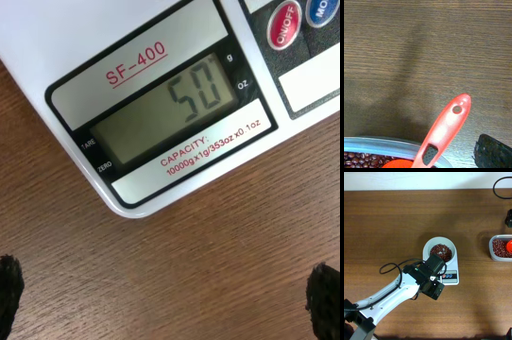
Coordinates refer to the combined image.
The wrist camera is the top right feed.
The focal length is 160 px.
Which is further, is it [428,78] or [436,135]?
[428,78]

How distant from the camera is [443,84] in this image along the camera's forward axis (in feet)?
0.748

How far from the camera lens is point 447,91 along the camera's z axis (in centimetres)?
22.9

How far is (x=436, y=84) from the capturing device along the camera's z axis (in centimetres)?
22.7

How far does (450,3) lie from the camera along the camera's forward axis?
0.225 m

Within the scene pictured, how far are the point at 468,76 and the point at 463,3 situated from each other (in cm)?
9.8

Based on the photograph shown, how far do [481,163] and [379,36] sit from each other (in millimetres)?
190

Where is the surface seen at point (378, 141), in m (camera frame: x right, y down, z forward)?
(-0.049, 0.058, 0.158)

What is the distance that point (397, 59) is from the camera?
0.725ft

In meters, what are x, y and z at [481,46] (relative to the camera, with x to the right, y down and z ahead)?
(0.070, -0.051, 0.231)

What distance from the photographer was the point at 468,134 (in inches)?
9.22

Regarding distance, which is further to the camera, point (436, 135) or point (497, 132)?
point (497, 132)

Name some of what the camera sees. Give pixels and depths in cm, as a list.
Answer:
- scoop (444, 127): 13.7 cm

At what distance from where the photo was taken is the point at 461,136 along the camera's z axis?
0.766 ft

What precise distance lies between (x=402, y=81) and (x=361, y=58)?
0.219ft

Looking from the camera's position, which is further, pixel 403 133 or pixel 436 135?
pixel 403 133

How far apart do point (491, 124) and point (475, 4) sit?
162 millimetres

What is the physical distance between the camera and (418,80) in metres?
0.225
